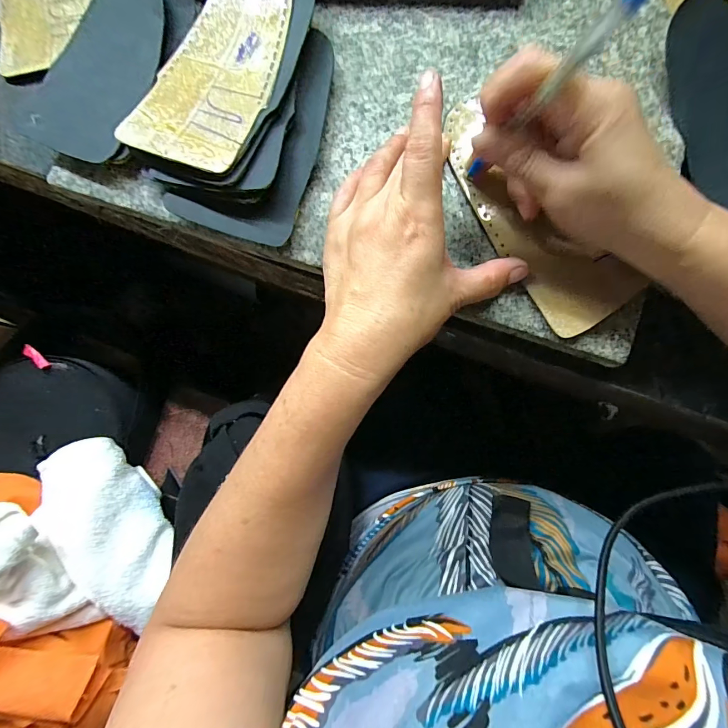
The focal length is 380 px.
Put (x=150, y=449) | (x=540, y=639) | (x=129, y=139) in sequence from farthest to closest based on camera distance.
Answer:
(x=150, y=449) → (x=129, y=139) → (x=540, y=639)

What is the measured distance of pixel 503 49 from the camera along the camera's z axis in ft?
0.836

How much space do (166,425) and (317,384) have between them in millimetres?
409

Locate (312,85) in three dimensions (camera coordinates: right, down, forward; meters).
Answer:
(-0.032, -0.183, 0.253)

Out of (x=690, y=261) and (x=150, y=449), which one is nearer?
(x=690, y=261)

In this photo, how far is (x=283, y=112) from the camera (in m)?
0.249

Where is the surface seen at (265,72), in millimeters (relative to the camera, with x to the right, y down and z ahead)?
(-62, -188, 251)

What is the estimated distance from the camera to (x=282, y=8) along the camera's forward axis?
253 mm

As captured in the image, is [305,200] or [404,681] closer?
[404,681]

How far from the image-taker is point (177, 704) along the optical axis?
19.0cm

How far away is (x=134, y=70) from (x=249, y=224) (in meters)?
0.137

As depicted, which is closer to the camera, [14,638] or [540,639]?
[540,639]

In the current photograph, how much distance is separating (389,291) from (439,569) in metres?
0.227

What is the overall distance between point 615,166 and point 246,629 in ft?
1.055

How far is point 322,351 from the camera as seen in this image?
21.0cm

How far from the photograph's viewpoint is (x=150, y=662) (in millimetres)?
222

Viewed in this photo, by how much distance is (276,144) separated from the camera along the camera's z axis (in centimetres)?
24.5

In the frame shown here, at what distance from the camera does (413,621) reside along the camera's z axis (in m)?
0.218

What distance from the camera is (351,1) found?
0.885 ft

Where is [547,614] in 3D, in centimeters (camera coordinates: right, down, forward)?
(10.9, 14.7, 21.5)

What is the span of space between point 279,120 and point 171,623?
31.5 centimetres

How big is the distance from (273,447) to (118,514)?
31.9 centimetres

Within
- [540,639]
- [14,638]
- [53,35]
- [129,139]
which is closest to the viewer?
[540,639]
